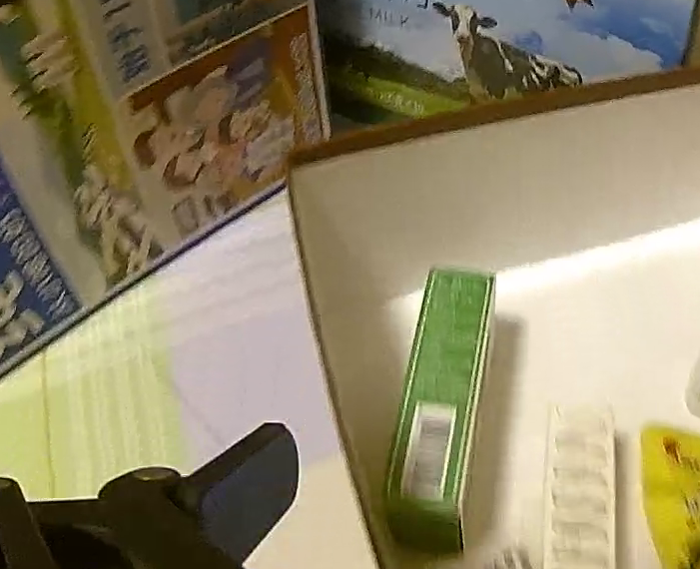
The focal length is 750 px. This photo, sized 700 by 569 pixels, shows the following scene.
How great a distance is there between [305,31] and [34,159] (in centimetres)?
16.1

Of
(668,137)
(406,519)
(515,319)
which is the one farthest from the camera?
(515,319)

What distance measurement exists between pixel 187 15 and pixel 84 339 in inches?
7.34

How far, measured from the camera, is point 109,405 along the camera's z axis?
38.0 cm

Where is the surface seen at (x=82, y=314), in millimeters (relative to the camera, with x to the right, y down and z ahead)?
(-156, 18, 413)

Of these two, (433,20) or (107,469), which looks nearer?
(107,469)

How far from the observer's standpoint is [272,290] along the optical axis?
0.415 metres

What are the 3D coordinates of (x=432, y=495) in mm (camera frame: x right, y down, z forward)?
(29, 78, 269)

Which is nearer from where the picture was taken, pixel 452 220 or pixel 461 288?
pixel 461 288

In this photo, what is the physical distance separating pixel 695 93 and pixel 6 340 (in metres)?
0.383

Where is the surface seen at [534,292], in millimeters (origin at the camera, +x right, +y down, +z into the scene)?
(98, 5, 388)

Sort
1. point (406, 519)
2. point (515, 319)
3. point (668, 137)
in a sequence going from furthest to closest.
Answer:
point (515, 319), point (668, 137), point (406, 519)

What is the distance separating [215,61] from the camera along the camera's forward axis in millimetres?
369

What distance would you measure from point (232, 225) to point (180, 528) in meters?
0.372

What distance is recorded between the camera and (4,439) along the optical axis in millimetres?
373

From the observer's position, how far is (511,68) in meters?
0.384

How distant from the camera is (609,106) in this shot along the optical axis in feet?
1.054

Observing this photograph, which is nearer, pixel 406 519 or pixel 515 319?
pixel 406 519

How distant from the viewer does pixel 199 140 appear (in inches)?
15.55

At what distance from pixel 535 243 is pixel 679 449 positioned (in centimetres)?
13.3

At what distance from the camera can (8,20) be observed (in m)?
0.283

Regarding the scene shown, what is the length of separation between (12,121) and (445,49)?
0.774ft

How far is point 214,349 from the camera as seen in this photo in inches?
15.54
